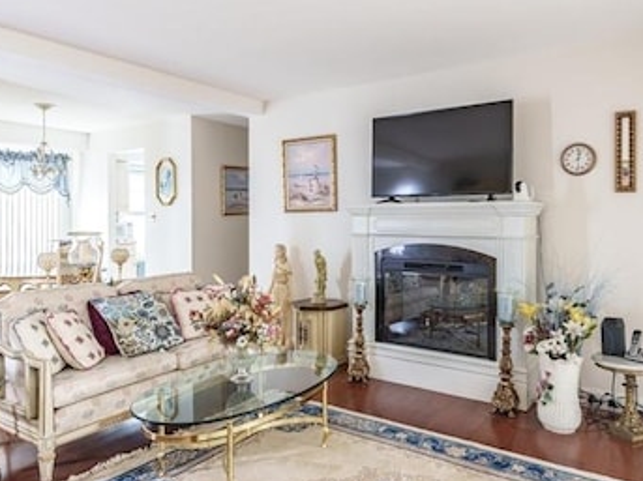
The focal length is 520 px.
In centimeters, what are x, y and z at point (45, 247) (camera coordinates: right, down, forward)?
(-384, 9, 740)

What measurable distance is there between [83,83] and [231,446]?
336cm

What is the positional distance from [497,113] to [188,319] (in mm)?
2623

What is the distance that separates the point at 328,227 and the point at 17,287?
3216 mm

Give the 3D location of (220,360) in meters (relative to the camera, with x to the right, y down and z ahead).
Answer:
(-0.65, 0.77, 3.45)

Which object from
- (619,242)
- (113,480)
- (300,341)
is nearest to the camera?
(113,480)

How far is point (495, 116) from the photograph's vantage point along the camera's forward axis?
374 cm

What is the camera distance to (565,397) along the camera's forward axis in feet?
10.4

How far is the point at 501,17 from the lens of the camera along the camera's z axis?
10.1 feet

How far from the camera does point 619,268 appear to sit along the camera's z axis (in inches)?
138

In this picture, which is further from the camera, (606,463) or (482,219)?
(482,219)

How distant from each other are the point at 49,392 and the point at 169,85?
2.71m

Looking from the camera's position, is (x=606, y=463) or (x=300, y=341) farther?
(x=300, y=341)

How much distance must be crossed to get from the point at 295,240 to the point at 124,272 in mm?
3112

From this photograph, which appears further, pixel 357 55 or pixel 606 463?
pixel 357 55

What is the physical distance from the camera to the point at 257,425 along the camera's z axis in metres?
2.71

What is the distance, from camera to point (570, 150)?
364 centimetres

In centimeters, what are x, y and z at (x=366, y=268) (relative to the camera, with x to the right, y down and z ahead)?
(38, 23, 439)

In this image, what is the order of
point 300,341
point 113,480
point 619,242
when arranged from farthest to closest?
point 300,341, point 619,242, point 113,480

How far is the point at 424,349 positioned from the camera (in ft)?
13.5

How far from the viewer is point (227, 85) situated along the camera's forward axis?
4.71 meters

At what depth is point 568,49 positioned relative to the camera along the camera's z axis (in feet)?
11.8

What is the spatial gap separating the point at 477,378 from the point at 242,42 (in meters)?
2.90
